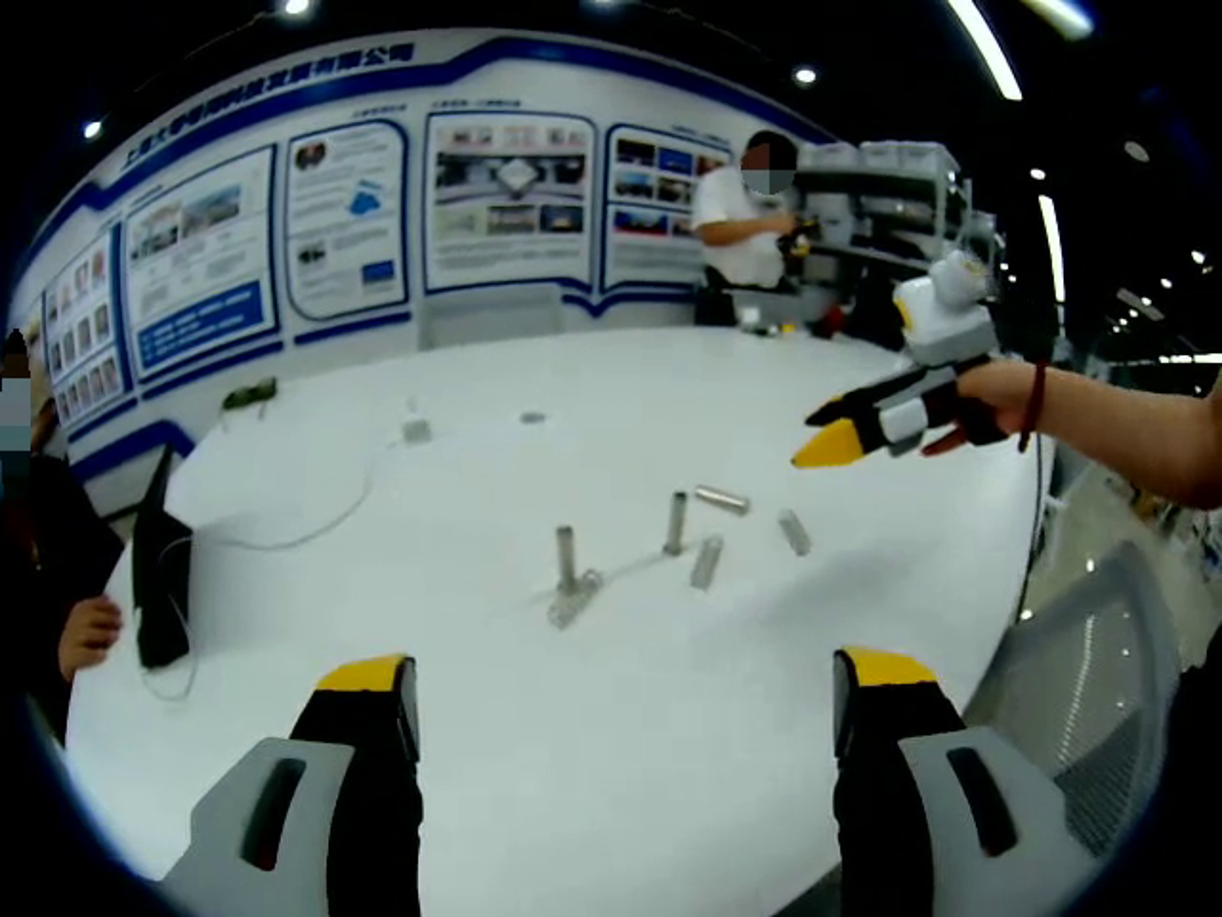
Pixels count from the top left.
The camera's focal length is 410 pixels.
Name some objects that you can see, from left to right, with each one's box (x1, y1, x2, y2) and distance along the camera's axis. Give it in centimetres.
1. metal cylinder: [556, 525, 579, 594]; 27.0 cm
2. metal cylinder: [663, 491, 687, 556]; 31.5 cm
3. metal cylinder: [691, 537, 724, 590]; 34.4 cm
4. metal cylinder: [693, 485, 750, 516]; 39.5 cm
5. metal cylinder: [779, 510, 811, 556]; 35.9 cm
6. small white box: [802, 141, 861, 170]; 176.7 cm

